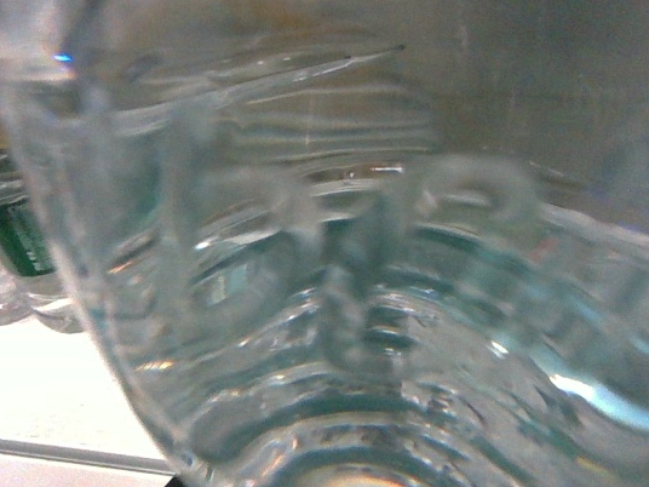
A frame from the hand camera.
From the look of it, the spot at pixel (x=56, y=458) is 28.2 centimeters from the camera.
Relative to the camera, the spot at pixel (x=67, y=343) sits at a depth of 35.1 centimeters.
The range from the camera to the spot at pixel (x=36, y=310) is 34.8 centimeters.
